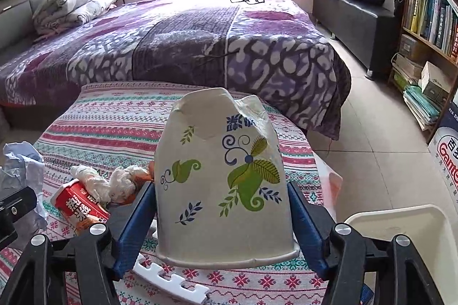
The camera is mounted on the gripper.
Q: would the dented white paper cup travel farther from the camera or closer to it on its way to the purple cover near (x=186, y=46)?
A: farther
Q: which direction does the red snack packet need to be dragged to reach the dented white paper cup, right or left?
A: right
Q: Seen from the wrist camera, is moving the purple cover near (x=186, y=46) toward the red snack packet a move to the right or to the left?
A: left
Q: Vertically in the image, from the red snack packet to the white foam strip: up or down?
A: down
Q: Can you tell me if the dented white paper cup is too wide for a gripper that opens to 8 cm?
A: no
